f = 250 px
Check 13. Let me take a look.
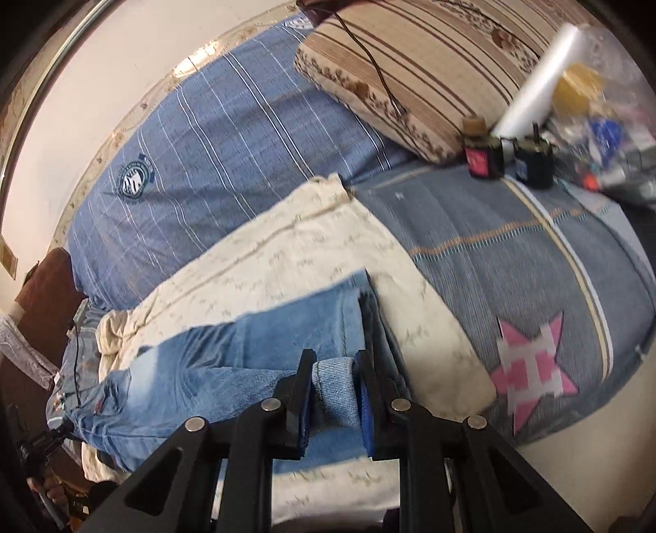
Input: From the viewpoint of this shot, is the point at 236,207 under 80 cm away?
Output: Yes
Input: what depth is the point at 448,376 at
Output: 16.7 cm
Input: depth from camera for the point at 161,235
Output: 52.5 cm
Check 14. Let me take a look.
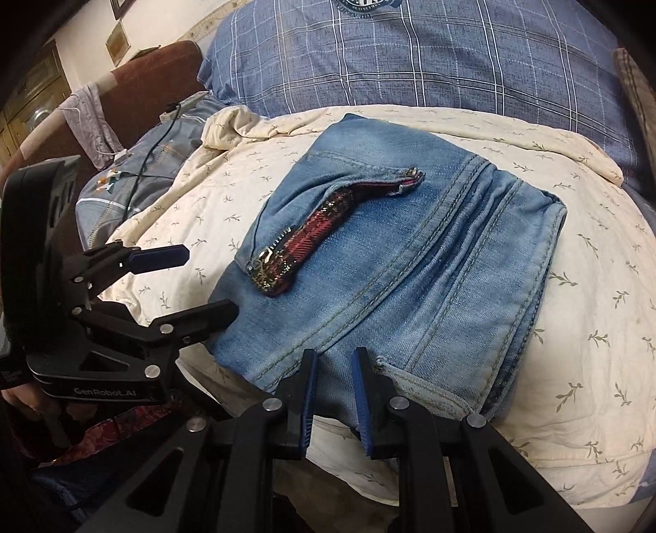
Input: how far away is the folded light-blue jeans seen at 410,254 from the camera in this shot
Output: 11.5 cm
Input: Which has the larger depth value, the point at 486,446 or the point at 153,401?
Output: The point at 153,401
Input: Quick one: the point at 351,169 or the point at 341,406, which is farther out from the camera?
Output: The point at 351,169
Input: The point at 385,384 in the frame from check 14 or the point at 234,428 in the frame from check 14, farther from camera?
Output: The point at 385,384 in the frame from check 14
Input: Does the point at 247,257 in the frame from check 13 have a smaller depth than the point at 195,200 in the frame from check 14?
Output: No
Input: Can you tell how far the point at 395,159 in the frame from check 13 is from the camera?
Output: 45.5 cm
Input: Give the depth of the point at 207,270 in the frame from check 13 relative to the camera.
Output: 47.4 cm
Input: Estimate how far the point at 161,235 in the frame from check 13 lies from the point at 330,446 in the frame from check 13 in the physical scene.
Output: 62.4 cm
